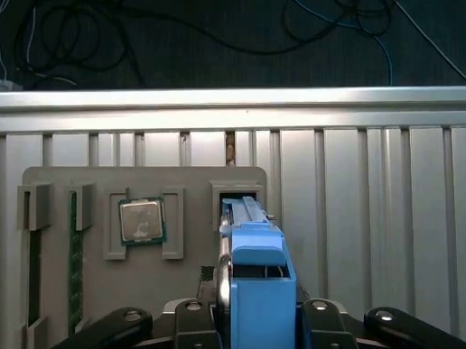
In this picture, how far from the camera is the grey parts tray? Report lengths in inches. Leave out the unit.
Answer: 11.7
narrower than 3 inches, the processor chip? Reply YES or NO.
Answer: YES
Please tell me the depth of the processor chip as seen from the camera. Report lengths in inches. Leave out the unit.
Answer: 11.4
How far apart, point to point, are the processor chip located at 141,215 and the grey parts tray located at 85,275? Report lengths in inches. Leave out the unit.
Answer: 2.9
